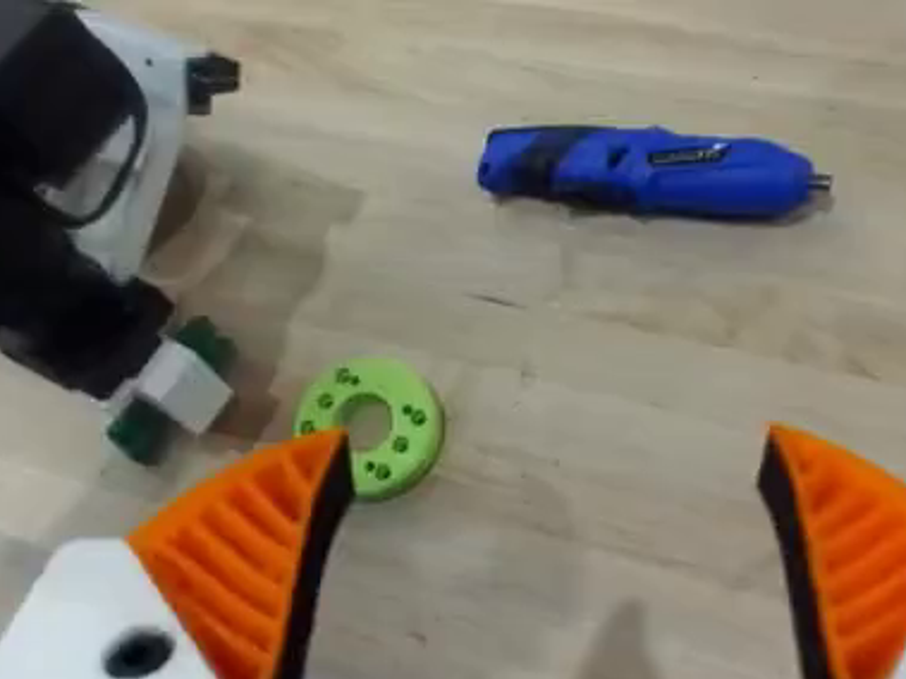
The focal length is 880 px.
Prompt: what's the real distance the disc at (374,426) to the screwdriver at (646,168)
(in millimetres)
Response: 230 mm

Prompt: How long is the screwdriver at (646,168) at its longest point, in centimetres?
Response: 21.5 cm

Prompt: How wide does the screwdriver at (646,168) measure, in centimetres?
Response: 5.3 cm

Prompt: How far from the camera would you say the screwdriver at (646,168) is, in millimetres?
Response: 529 mm

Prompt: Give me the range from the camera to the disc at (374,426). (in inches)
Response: 21.5 in

